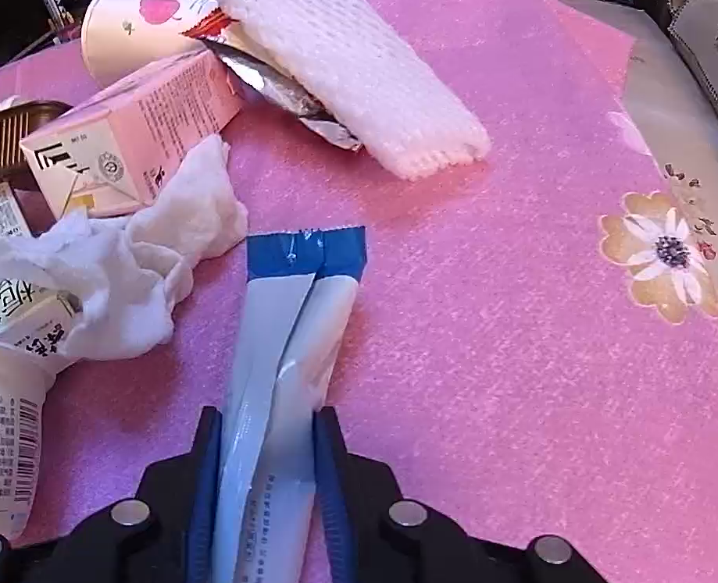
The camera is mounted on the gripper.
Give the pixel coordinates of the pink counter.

(505, 341)

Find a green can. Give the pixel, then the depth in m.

The camera can't see the green can from here.

